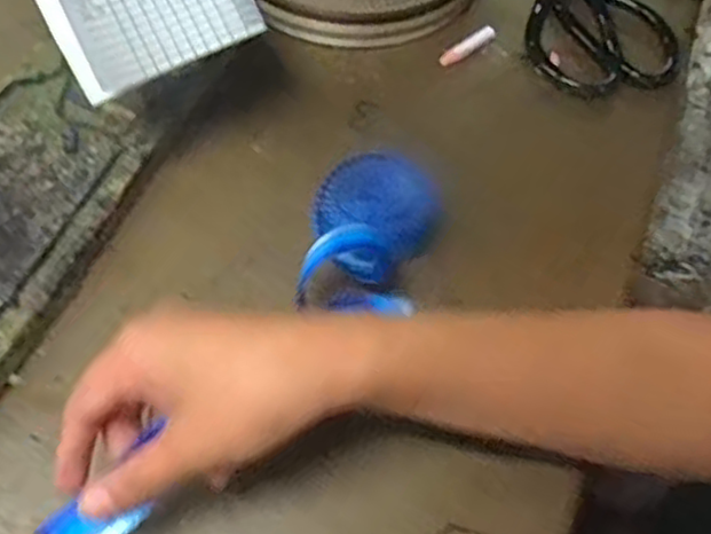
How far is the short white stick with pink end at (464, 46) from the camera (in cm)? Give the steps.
Endpoints: (440, 65), (495, 30)
True size ~ 4.4 cm
Apparent size = sqrt((495 - 440)**2 + (65 - 30)**2) = 65 px
Focal length ~ 800 px
Distance = focal length * true size / apparent size = 800 * 4.4 / 65 = 54.2 cm
